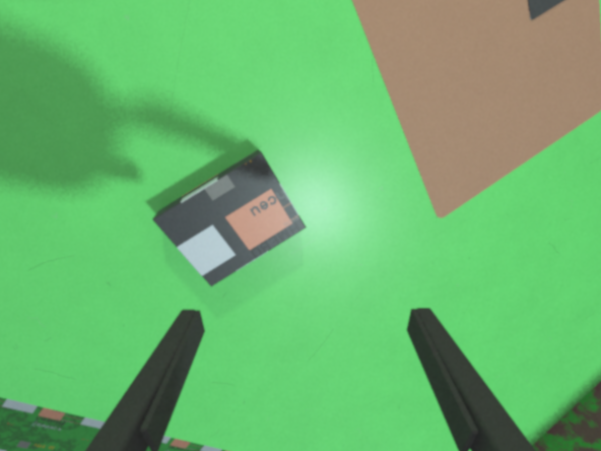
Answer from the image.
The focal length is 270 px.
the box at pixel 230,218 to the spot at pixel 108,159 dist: 96 mm.
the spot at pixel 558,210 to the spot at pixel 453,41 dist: 243 mm.
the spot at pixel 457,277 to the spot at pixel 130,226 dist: 340 mm.
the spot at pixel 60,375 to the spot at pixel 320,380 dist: 257 mm.
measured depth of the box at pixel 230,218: 206 mm.
